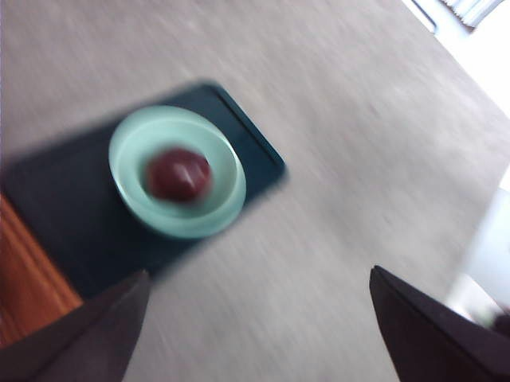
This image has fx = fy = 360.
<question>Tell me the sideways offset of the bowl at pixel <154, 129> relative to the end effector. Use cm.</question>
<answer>10.8 to the left</answer>
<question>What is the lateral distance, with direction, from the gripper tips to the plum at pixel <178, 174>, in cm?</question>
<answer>8.1 to the left</answer>
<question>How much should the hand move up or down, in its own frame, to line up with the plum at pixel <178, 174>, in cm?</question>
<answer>3.6 down</answer>
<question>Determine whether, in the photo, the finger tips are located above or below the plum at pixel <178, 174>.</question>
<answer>below</answer>
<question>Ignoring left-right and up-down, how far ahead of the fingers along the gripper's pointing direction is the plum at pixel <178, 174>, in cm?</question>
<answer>22.7</answer>
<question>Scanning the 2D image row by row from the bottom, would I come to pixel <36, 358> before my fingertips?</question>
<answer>yes</answer>
